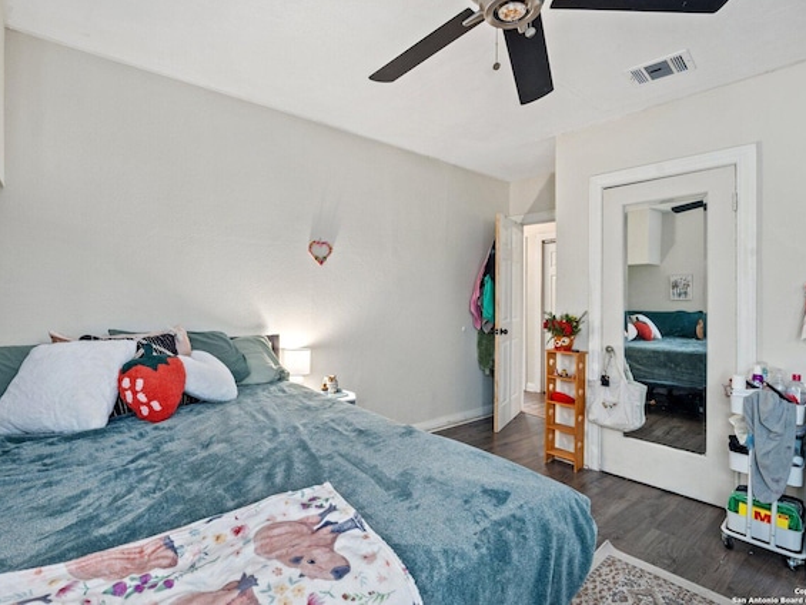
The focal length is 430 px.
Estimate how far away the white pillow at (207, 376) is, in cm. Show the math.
Edges: (184, 385), (237, 386)
Actual span ≈ 26.1 cm
Span in the image = √((237 − 184)² + (386 − 385)²) = 53 px
Distance = focal length × actual span ÷ span in the image = 430 × 26.1 ÷ 53 = 211.8 cm
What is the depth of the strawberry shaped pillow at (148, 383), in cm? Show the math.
Edges: (150, 344), (150, 422)
Actual span ≈ 33.4 cm
Span in the image = 422 − 344 = 78 px
Distance = focal length × actual span ÷ span in the image = 430 × 33.4 ÷ 78 = 184.1 cm
